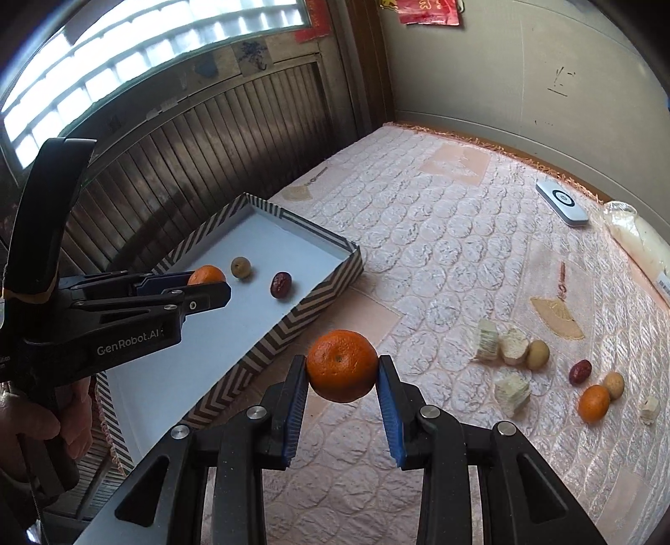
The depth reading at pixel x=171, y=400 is 21.4 centimeters.
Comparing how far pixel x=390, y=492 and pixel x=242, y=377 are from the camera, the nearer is pixel x=390, y=492.
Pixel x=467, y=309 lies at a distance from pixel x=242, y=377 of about 20.7 centimeters.
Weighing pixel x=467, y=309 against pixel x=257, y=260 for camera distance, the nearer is pixel x=467, y=309.
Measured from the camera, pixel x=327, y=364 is 10.6 centimeters away.
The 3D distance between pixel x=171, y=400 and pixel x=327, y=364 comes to 21.7 centimeters.
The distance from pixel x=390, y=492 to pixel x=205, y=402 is 15.9 centimeters.
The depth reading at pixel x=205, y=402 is 17.8 centimeters.
